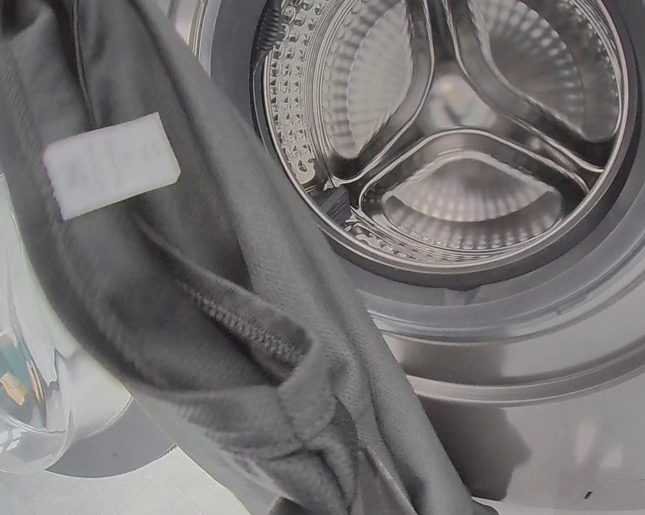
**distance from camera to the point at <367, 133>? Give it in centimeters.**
45.7cm

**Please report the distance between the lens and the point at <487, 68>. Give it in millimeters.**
302mm

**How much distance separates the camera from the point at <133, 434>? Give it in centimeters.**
23.6cm

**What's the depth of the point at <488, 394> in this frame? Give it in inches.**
7.0in

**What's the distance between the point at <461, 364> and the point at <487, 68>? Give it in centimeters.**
38.7cm

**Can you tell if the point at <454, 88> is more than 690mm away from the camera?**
No

